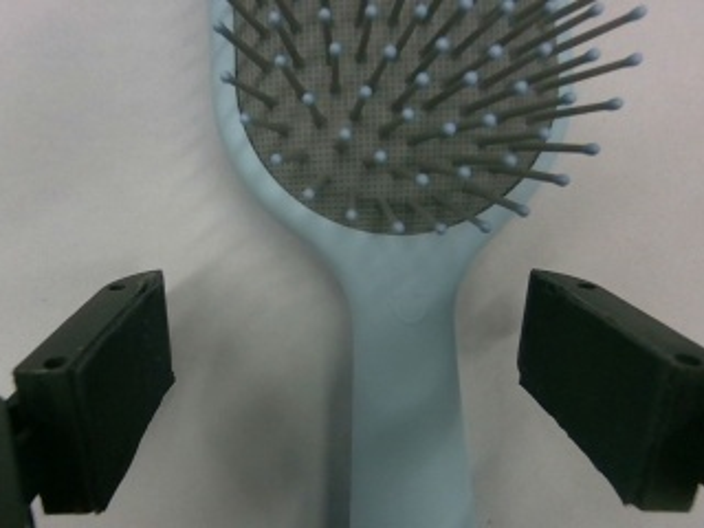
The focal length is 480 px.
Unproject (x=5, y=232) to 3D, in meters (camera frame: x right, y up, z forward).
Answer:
(-0.082, 0.008, 0.105)

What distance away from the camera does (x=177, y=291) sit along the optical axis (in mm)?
111

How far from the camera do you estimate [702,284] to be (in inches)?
5.07

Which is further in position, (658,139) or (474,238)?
(658,139)

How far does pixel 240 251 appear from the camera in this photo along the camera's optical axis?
113 millimetres

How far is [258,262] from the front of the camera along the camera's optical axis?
0.373 feet

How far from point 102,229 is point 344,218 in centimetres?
6.1

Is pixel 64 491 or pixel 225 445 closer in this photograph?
pixel 64 491

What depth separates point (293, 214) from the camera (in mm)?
87

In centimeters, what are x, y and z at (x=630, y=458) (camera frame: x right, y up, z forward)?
(3.9, -2.7, 7.0)

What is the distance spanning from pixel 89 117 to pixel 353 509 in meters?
0.105

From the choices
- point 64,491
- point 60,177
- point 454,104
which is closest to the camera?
point 64,491

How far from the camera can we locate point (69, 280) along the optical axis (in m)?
0.108

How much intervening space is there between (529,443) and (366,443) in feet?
0.178

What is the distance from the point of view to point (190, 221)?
0.111m

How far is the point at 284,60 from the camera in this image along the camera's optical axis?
75mm

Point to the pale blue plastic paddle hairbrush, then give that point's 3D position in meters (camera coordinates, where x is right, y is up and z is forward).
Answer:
(403,331), at (0.009, -0.012, 0.090)

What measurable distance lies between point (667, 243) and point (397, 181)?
82mm
